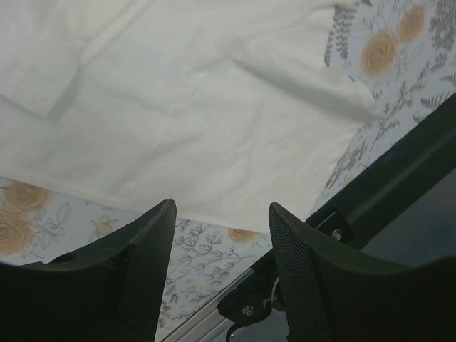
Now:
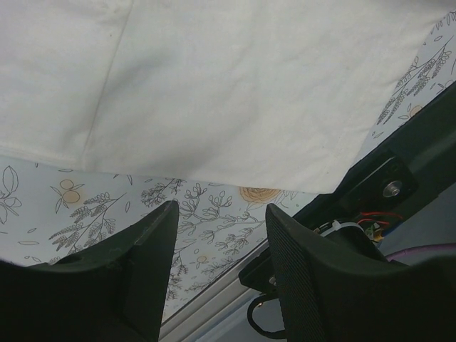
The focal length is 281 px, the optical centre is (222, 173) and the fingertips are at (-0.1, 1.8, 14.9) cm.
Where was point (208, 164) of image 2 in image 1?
[210, 209]
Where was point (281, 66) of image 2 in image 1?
[267, 148]
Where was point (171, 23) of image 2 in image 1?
[204, 118]
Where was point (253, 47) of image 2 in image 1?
[251, 135]
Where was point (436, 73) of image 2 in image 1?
[360, 157]
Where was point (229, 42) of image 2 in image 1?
[237, 131]
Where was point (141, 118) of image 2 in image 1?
[172, 174]
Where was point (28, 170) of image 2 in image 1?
[80, 207]
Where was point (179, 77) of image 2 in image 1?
[203, 150]
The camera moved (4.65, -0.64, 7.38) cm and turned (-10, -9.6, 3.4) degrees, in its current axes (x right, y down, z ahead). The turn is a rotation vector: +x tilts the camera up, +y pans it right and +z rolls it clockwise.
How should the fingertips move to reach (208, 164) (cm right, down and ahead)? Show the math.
Match in image 1: (210, 209)
Lens distortion: small
Corrected for the turn = (210, 209) rotated by (10, 9.6, -3.4) degrees = (258, 159)
Shift in x = 258 − 208 = 50 px
Pixels from centre = 258 − 222 = 36 px
Depth = (focal length × move right − pixels from centre × move ahead) ÷ shift = (281 × 4.65 − 36 × 7.38) ÷ 50 = (1306.65 − 265.68) ÷ 50 = 1040.97 ÷ 50 = 20.8 cm
Right of the camera = (x − centre x) × depth ÷ focal length = (208 − 222) × 20.8 ÷ 281 = -1.0 cm
Down from the camera = (y − centre y) × depth ÷ focal length = (164 − 173) × 20.8 ÷ 281 = -0.7 cm
From the fingertips = (right, down, depth) − fingertips = (-1.0, -0.7, 20.8) − (-0.1, 1.8, 14.9) = (-0.9, -2.5, 5.9) cm
Between the fingers? no
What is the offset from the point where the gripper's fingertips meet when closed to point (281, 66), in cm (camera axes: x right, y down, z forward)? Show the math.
Match in image 1: (267, 148)
Lens distortion: small
Corrected for the turn = (267, 148) rotated by (10, 9.6, -3.4) degrees = (316, 91)
Shift in x = 316 − 281 = 35 px
Pixels from centre = 316 − 222 = 94 px
Depth = (focal length × move right − pixels from centre × move ahead) ÷ shift = (281 × 4.65 − 94 × 7.38) ÷ 35 = (1306.65 − 693.72) ÷ 35 = 612.93 ÷ 35 = 17.5 cm
Right of the camera = (x − centre x) × depth ÷ focal length = (281 − 222) × 17.5 ÷ 281 = 3.7 cm
Down from the camera = (y − centre y) × depth ÷ focal length = (66 − 173) × 17.5 ÷ 281 = -6.7 cm
From the fingertips = (right, down, depth) − fingertips = (3.7, -6.7, 17.5) − (-0.1, 1.8, 14.9) = (3.8, -8.5, 2.6) cm
Between the fingers? no
